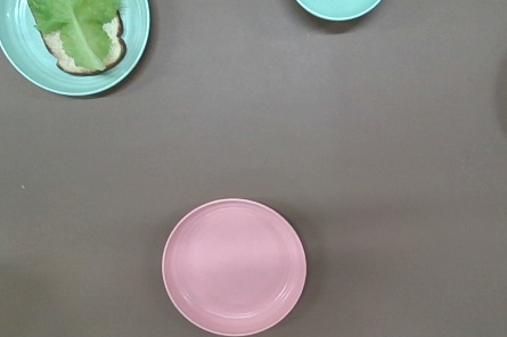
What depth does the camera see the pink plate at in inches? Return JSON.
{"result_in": 24.5}
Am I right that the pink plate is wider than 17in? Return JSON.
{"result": false}
